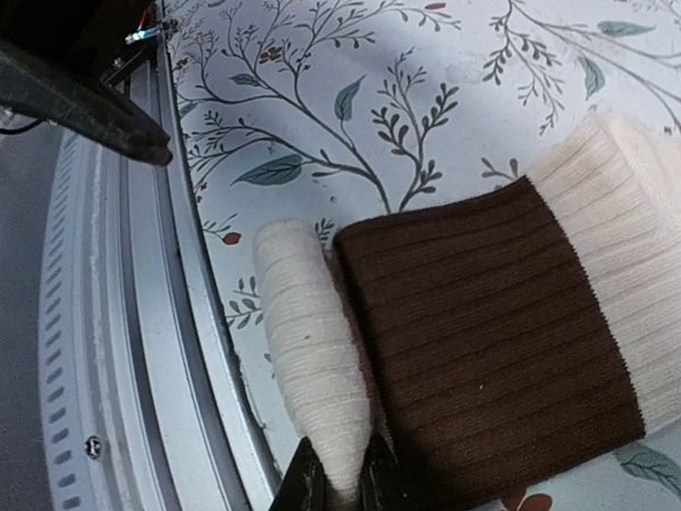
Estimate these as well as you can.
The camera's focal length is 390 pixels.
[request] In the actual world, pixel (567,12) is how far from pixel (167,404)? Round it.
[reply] 10in or so.
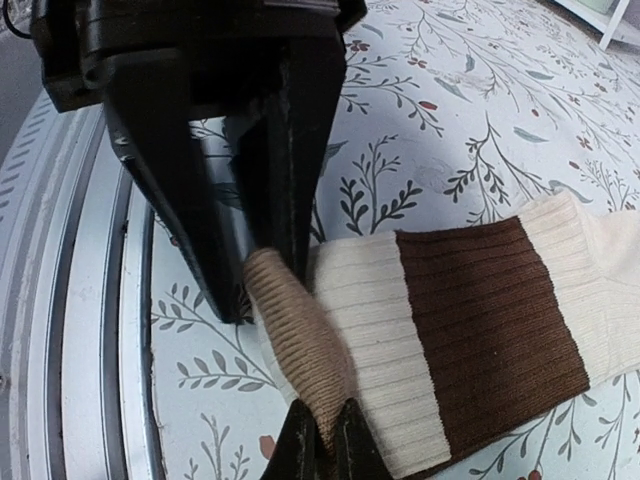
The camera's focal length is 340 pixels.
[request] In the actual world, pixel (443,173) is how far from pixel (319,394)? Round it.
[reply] 5in or so.
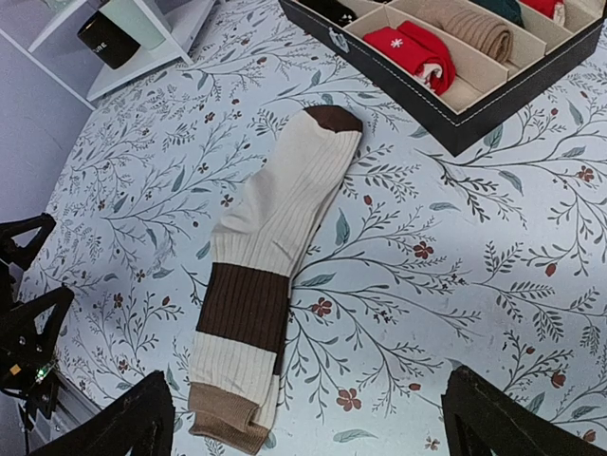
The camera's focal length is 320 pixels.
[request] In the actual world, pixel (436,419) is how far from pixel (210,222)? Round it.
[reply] 10in or so.
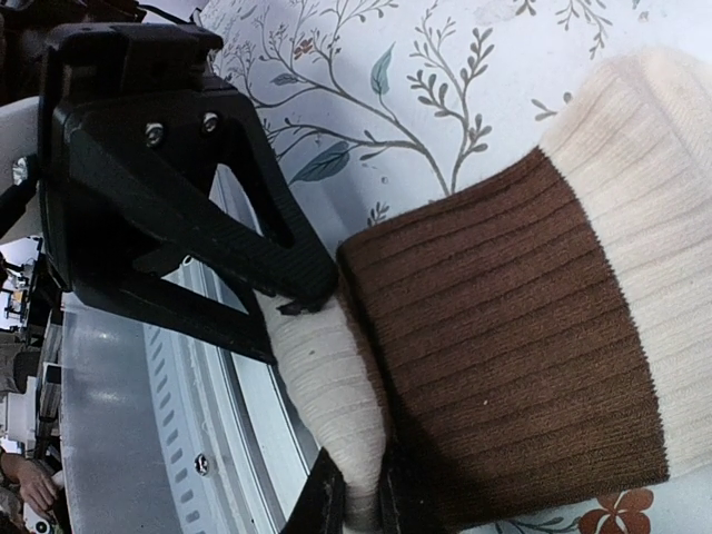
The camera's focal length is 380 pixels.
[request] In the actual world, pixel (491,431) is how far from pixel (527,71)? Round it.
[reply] 4in or so.
